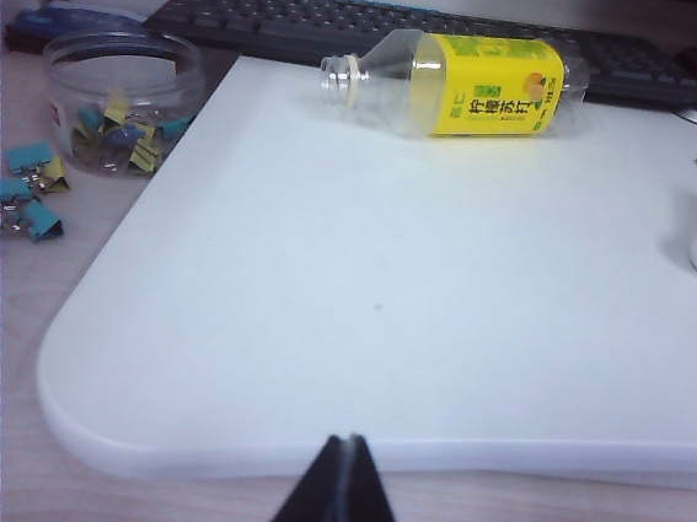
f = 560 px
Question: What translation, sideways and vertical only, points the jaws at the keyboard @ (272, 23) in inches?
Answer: 3.9 to the left / 0.3 up

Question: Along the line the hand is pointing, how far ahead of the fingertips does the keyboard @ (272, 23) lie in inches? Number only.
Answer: 15.6

